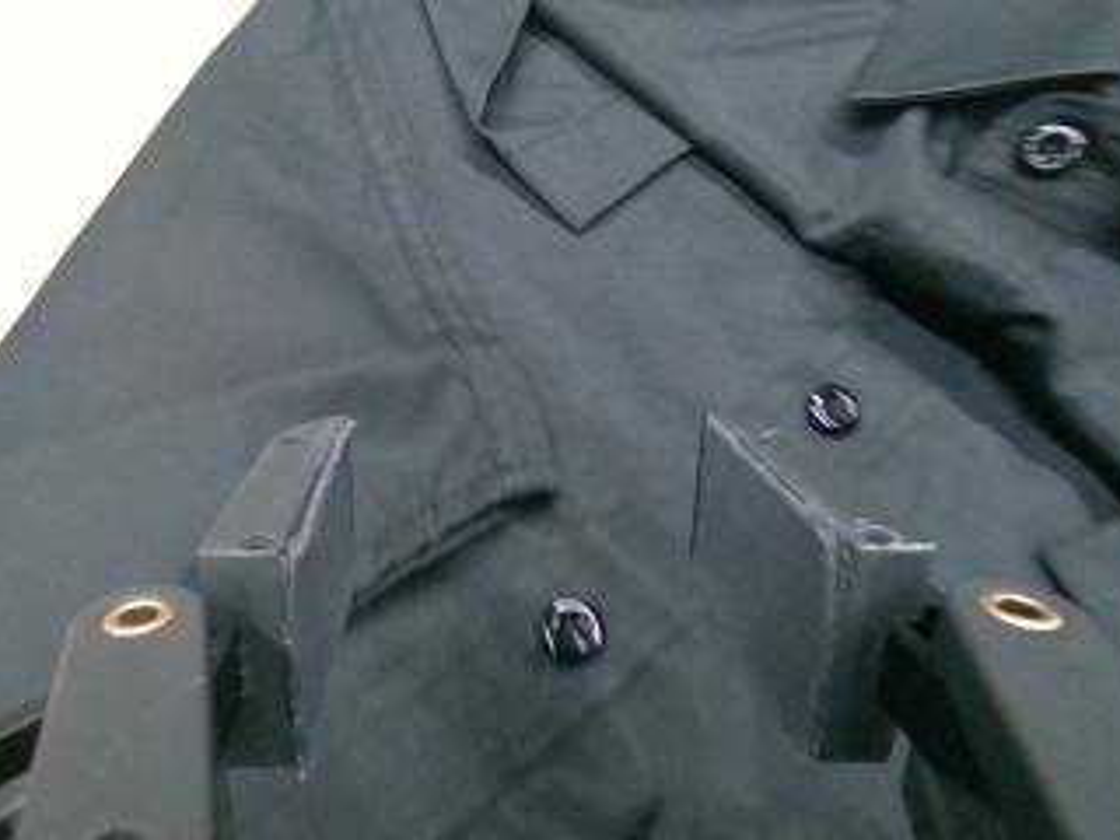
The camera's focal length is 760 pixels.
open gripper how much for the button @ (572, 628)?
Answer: 1.1 cm
